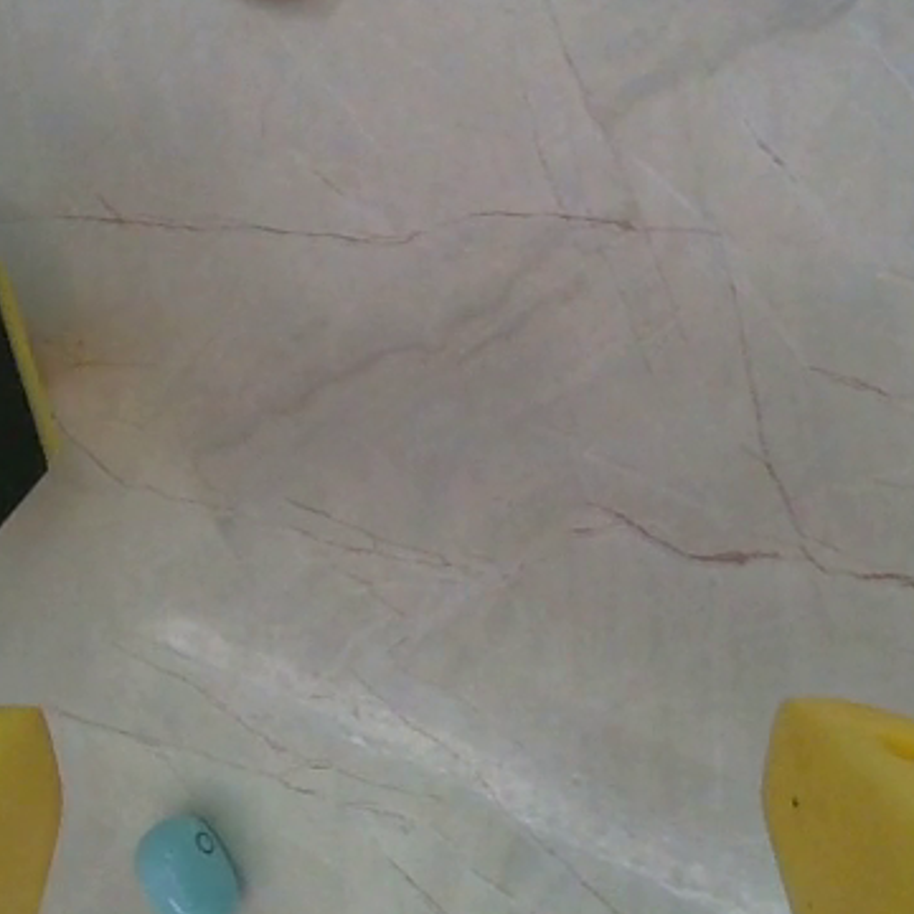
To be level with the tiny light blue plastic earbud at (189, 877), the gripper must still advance 5.3 centimetres.
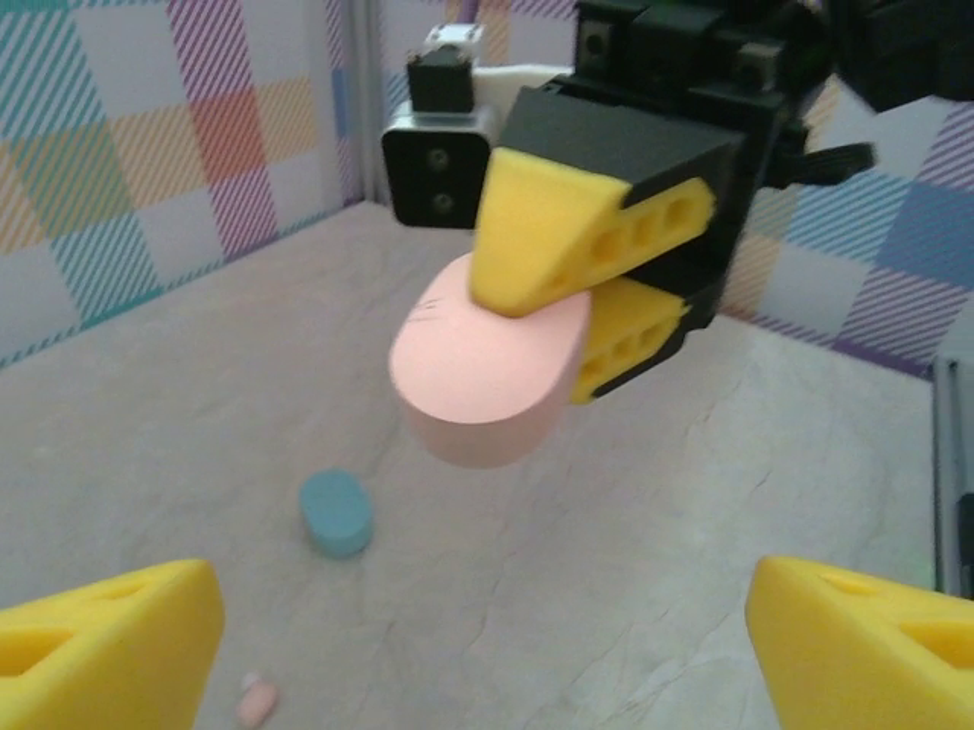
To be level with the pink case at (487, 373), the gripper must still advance 4.7 centimetres.
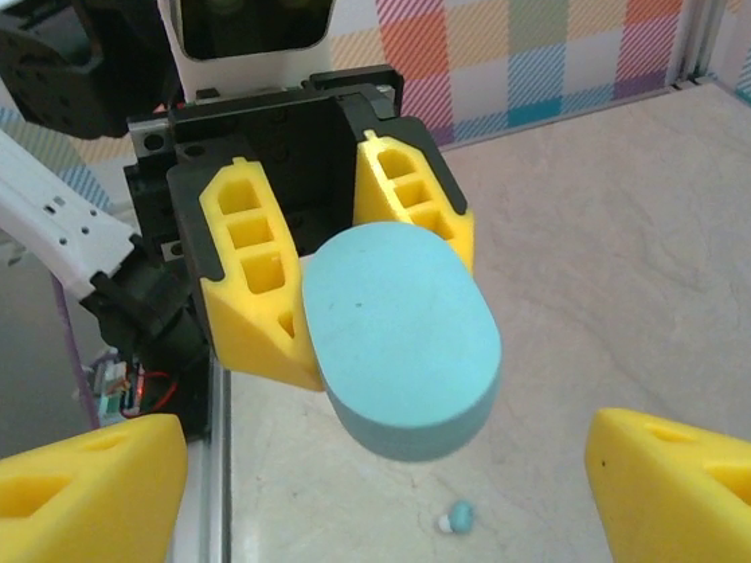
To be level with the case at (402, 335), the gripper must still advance 2.5 centimetres.
